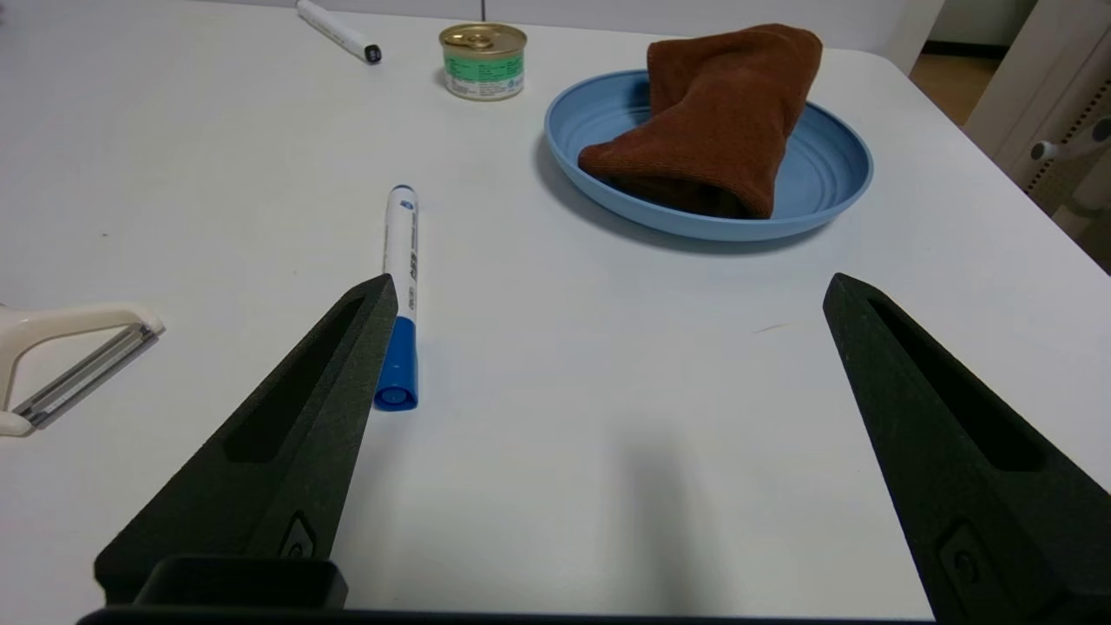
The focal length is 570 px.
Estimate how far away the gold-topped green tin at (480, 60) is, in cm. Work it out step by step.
True span ≈ 6.0 cm
Opposite edges: (443, 60), (523, 60)
Span in the image = 523 − 443 = 80 px
Depth = focal length × true span / span in the image = 570 × 6.0 / 80 = 42.8 cm
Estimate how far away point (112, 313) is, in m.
0.243
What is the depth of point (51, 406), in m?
0.212
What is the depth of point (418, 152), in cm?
37.1
